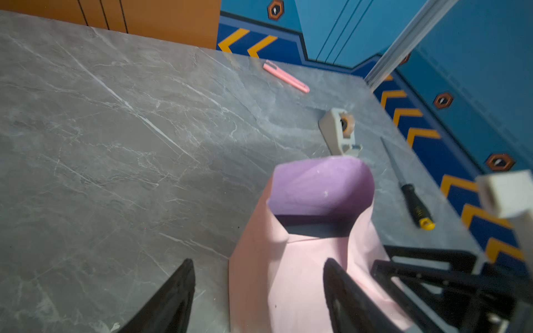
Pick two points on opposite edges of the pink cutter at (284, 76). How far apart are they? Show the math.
Actual size: about 13.9 cm
Opposite edges: (264, 63), (308, 92)
Size in the image = sqrt((308 - 264)^2 + (92 - 63)^2) = 53 px
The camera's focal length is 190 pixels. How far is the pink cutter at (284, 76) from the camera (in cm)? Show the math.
Distance = focal length * actual size / size in the image = 190 * 13.9 / 53 = 49.8 cm
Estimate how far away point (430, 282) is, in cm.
14.0
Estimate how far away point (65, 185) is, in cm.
24.1
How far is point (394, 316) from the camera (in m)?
0.156
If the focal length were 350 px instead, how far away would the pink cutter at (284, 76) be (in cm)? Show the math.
Distance = focal length * actual size / size in the image = 350 * 13.9 / 53 = 91.8 cm
